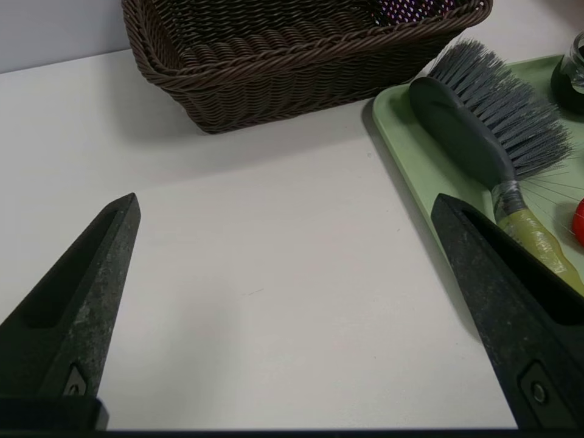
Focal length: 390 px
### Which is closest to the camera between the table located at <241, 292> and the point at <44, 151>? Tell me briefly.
The table located at <241, 292> is in front.

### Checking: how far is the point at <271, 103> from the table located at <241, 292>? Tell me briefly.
Approximately 17.6 cm.

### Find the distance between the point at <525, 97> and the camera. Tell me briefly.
The point at <525, 97> sits about 34.3 cm away.

